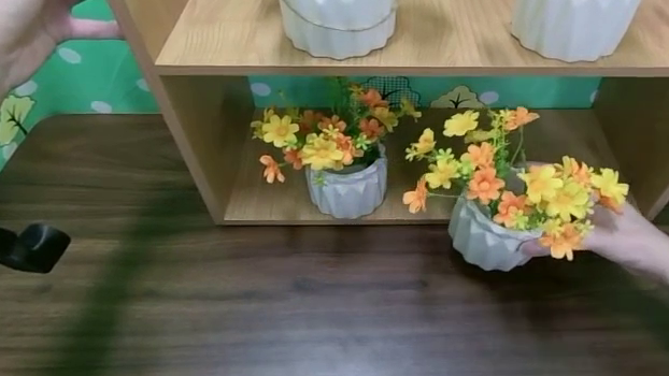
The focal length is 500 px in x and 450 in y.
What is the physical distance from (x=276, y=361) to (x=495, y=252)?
0.755ft

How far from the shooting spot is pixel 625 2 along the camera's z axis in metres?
0.317

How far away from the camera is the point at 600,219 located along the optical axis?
0.420m

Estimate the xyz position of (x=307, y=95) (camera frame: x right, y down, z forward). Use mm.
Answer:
(-37, -138, 675)

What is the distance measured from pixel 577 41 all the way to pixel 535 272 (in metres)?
0.285

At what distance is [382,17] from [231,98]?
298mm

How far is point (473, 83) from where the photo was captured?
654 millimetres

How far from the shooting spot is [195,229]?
61.4 centimetres

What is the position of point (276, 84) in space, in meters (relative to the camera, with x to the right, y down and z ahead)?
(-0.077, -0.153, 0.663)

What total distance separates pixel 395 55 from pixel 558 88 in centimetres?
37.7

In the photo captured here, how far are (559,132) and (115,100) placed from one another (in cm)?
61.9

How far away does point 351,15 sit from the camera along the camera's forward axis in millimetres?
347

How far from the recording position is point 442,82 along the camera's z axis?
65.4 centimetres

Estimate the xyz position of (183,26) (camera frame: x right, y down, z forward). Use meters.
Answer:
(-0.128, -0.153, 0.427)

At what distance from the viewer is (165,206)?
2.085ft

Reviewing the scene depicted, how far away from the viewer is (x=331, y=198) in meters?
0.552

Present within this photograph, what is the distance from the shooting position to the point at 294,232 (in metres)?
0.596
